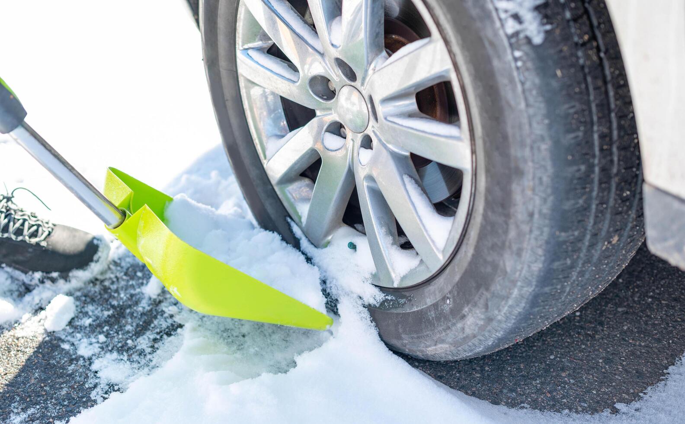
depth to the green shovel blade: 40.0 in
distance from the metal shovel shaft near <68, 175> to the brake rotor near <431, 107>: 21.1 in
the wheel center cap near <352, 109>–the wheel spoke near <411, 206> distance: 6.4 in
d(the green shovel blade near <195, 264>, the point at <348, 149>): 10.9 in
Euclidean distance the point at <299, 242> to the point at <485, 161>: 19.6 in
